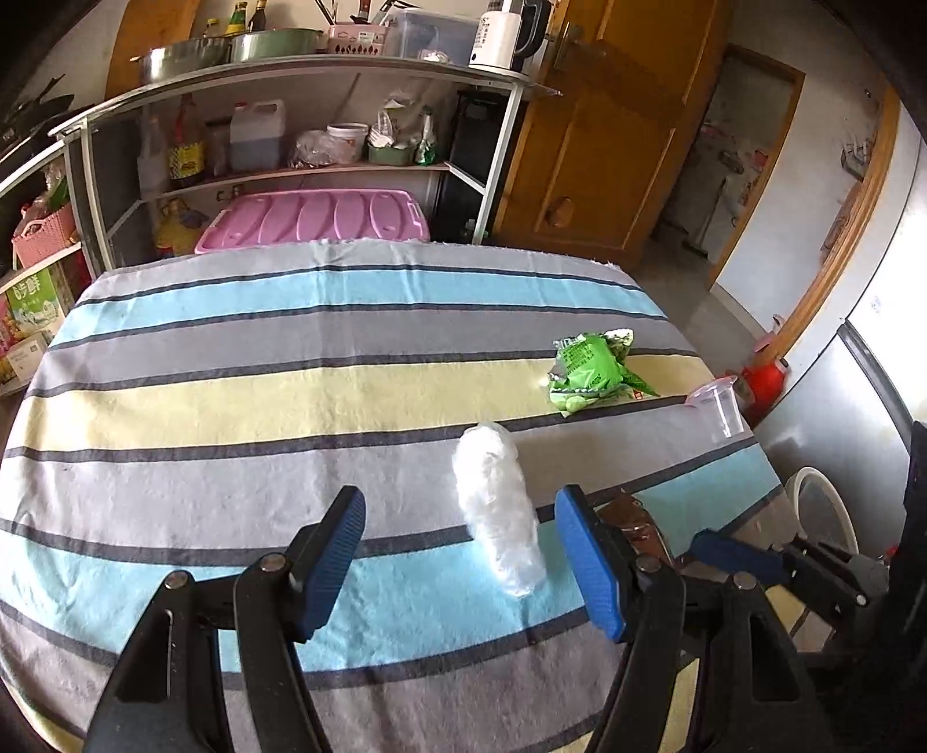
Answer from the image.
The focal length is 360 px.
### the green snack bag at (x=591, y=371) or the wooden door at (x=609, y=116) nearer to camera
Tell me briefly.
I'd say the green snack bag.

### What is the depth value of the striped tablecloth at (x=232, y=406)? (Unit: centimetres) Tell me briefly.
It's roughly 15.6 cm from the lens.

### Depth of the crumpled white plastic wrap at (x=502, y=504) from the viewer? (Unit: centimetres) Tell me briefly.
The camera is 12.9 cm from the crumpled white plastic wrap at (x=502, y=504).

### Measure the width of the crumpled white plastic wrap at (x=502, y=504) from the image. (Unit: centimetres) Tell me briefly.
Probably around 2.7 cm.

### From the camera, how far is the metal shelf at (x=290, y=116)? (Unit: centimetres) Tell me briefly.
72.5 cm.

